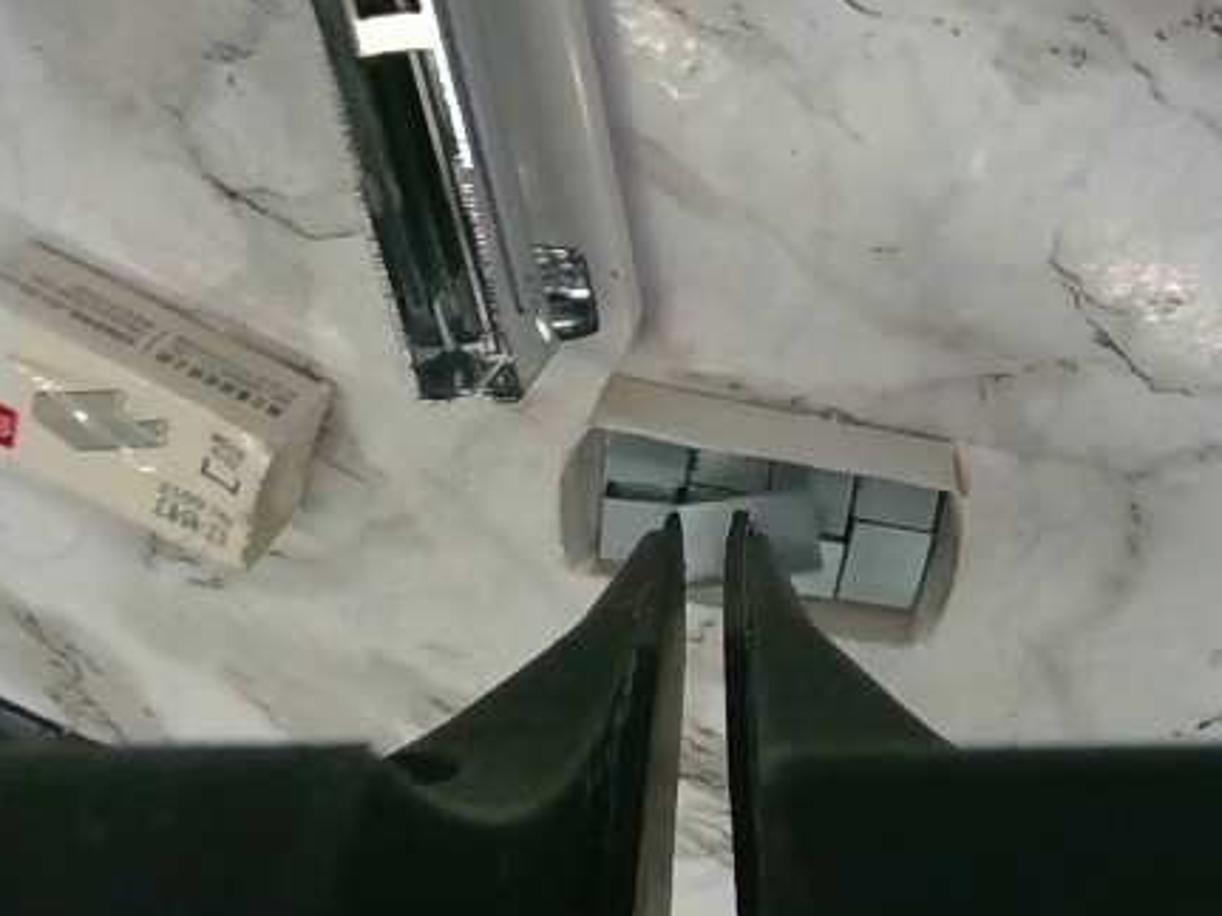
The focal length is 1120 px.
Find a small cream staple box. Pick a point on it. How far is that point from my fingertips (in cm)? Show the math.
Where the fingertips would meet: pixel (707, 553), depth ≈ 14.9 cm
Small cream staple box: pixel (86, 384), depth ≈ 17.1 cm
Ahead = object depth - fingertip depth = 17.1 - 14.9 = 2.2 cm
Right of the fingertips ≈ -9.7 cm
Down from the fingertips ≈ -2.3 cm
Distance = sqrt(ahead^2 + right^2 + down^2) = sqrt(2.2^2 + (-9.7)^2 + (-2.3)^2) = 10.2 cm
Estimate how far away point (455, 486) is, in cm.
18.9
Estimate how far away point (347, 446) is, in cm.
18.9
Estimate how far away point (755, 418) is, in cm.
16.6
